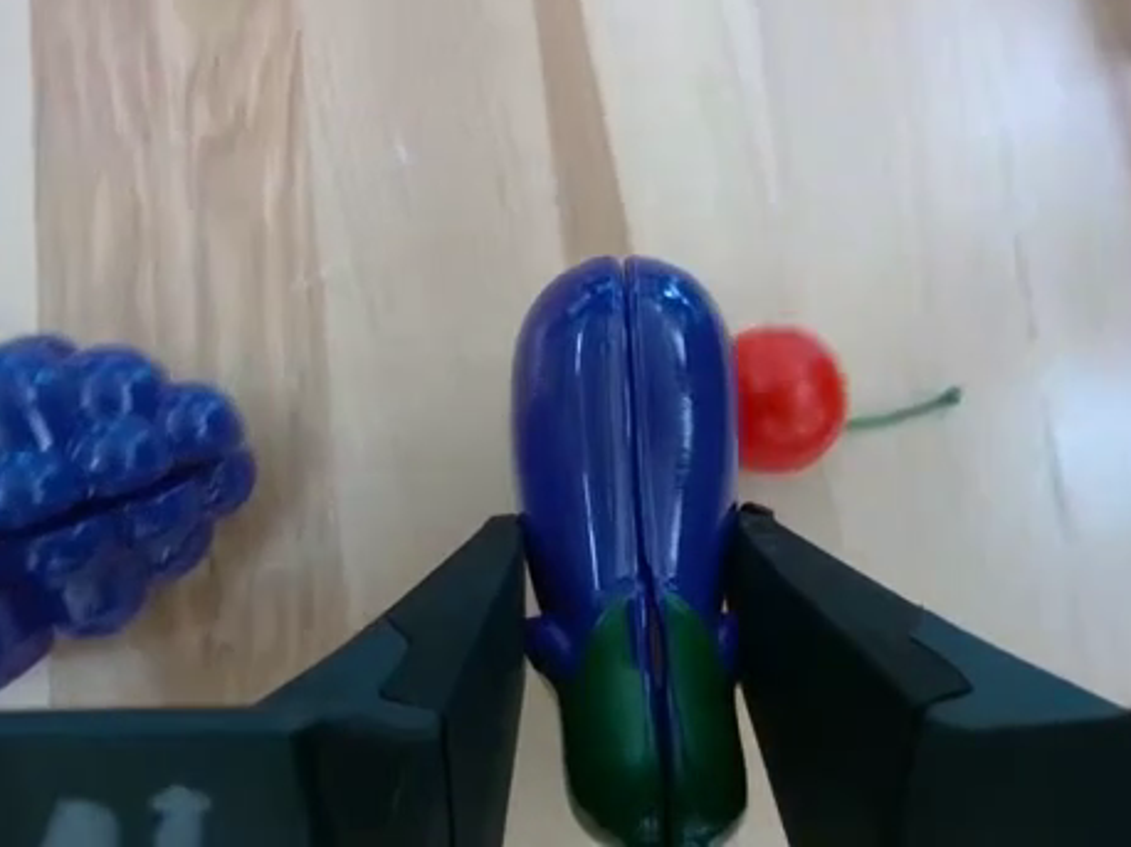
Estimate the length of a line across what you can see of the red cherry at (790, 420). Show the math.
True span ≈ 2.3 cm
Edges: (790, 329), (790, 470)
Span in the image = 470 - 329 = 141 px
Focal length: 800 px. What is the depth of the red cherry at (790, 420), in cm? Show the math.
Depth = focal length · true span / span in the image = 800 · 2.3 / 141 = 13.0 cm
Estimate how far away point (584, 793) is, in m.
0.09
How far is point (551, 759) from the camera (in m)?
0.13
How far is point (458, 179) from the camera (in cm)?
14.7
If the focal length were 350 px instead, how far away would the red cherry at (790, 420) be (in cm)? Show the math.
Depth = focal length · true span / span in the image = 350 · 2.3 / 141 = 5.7 cm
